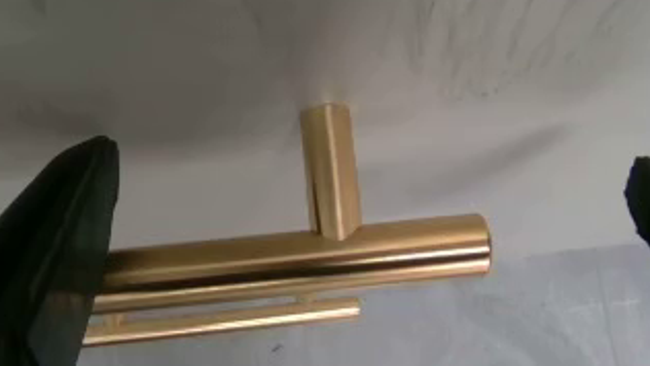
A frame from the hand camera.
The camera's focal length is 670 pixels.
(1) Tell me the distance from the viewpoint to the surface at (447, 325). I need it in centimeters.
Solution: 53.0 cm
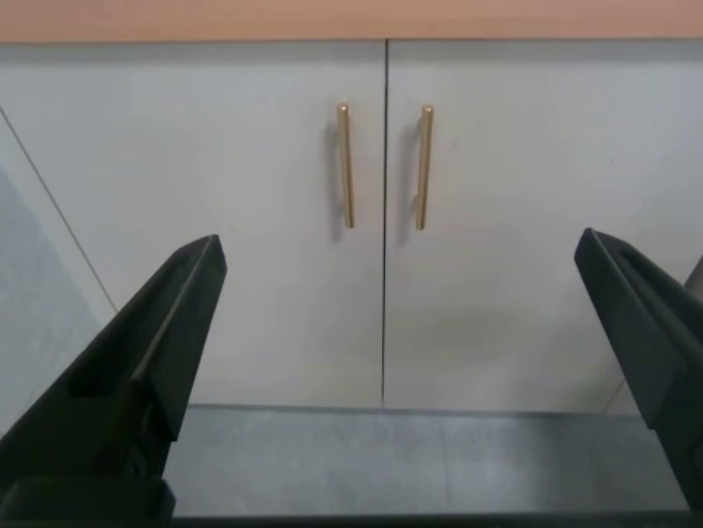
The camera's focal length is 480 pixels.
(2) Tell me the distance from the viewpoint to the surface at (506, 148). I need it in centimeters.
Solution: 48.6 cm
